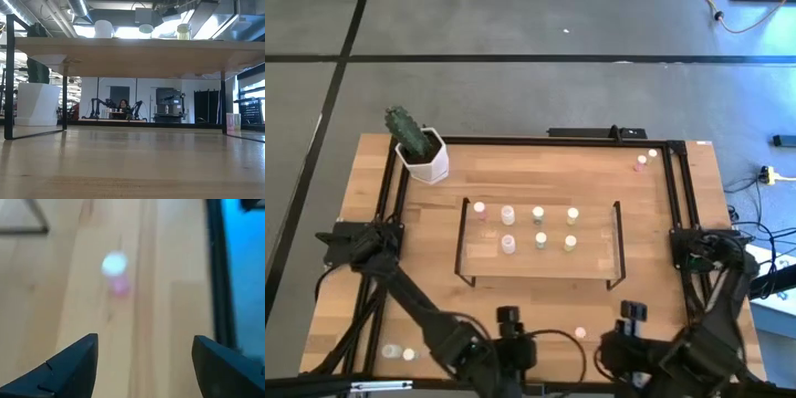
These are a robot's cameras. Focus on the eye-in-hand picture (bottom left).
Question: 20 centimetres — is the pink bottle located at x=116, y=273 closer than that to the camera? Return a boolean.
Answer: False

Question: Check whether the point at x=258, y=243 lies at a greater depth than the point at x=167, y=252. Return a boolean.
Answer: True

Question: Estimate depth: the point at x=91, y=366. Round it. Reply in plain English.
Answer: 8 centimetres, roughly.

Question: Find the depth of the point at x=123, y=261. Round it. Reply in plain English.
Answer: Around 27 centimetres.

